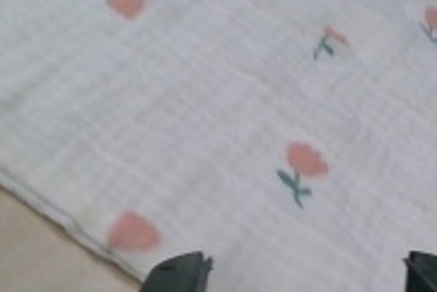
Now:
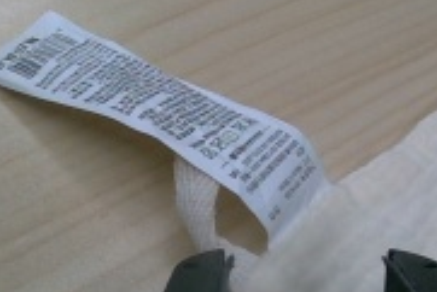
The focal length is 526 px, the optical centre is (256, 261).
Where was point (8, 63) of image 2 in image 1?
out of view
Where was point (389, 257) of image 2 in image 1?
on the gripper
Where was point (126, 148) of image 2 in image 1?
out of view
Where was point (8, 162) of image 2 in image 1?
out of view
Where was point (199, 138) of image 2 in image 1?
out of view
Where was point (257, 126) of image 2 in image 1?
out of view
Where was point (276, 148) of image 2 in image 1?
out of view
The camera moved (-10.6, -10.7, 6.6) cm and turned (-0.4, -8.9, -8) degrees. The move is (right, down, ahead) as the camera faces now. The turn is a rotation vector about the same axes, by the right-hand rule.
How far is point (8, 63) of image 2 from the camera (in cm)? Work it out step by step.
Same point in image 1: out of view, so can't triangulate
Depth ≈ 13.5 cm
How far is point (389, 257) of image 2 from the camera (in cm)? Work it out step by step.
Same point in image 1: it moves with the camera, so can't triangulate
Depth ≈ 9.7 cm
